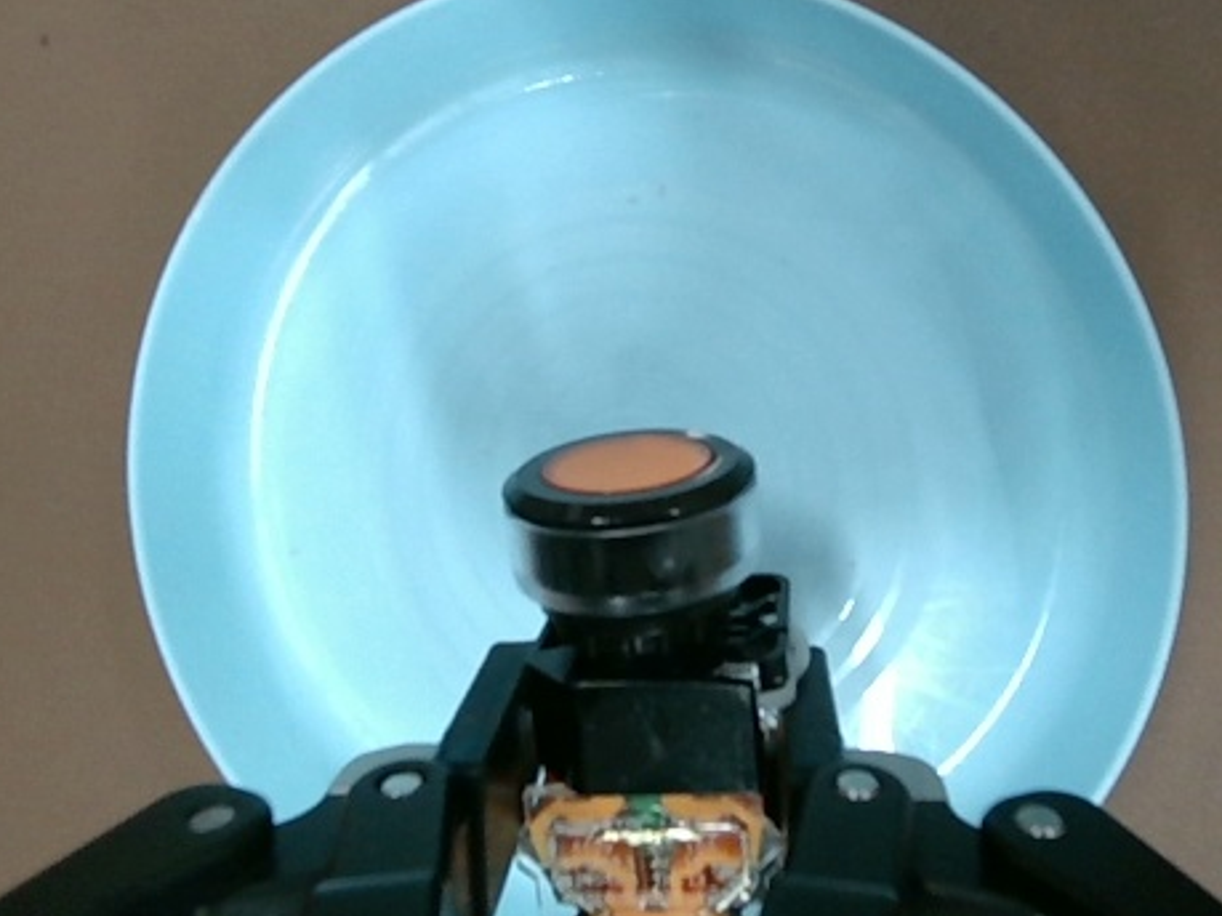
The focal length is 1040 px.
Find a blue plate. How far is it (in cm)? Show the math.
Location: (600, 193)
Edge pixels: (137, 384), (1170, 388)
Size in the image = sqrt((1170 - 137)**2 + (388 - 384)**2) = 1033 px
Actual size ~ 18.1 cm
Depth = focal length * actual size / size in the image = 1040 * 18.1 / 1033 = 18.2 cm
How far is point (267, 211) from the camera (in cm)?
18.8
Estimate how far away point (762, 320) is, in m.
0.18
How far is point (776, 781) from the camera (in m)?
0.14
